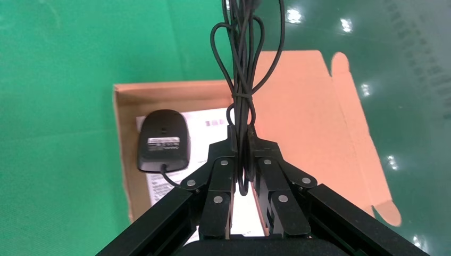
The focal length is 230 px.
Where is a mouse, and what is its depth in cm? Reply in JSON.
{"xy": [163, 141], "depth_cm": 27.1}
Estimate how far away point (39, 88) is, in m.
0.261
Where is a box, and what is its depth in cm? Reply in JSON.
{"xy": [310, 117], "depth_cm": 36.6}
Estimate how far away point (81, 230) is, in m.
0.245
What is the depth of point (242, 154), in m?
0.139
